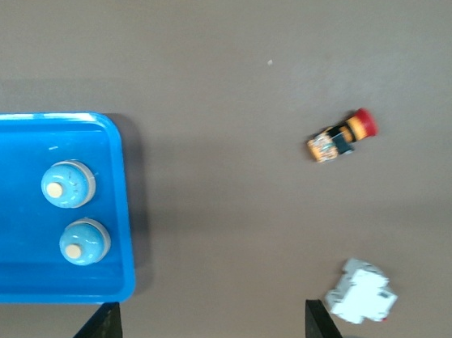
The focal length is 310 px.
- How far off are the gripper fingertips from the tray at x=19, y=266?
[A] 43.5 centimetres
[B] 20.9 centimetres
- A
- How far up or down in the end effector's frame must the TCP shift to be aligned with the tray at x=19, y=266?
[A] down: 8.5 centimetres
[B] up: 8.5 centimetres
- A
